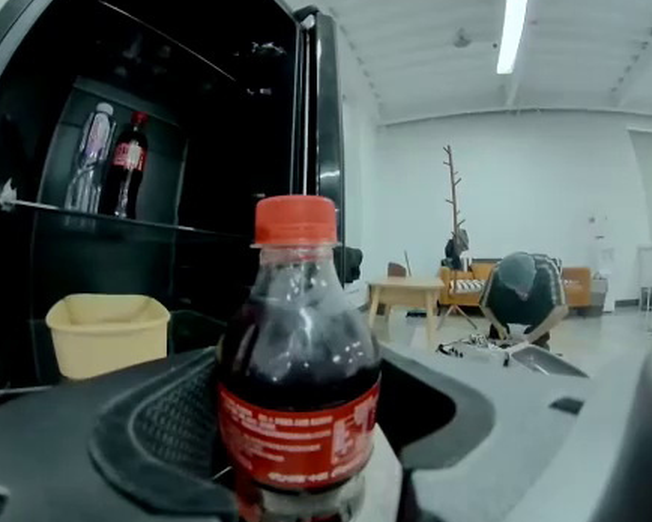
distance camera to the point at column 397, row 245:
10.5 ft.
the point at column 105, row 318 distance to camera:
0.6 ft.
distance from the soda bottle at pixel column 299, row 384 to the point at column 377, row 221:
10.3 ft.
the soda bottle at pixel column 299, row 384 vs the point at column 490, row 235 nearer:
The soda bottle at pixel column 299, row 384.
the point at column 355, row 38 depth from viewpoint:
5.9 ft.
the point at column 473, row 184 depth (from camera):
9.1 ft.
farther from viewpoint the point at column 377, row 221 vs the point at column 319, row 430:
The point at column 377, row 221.
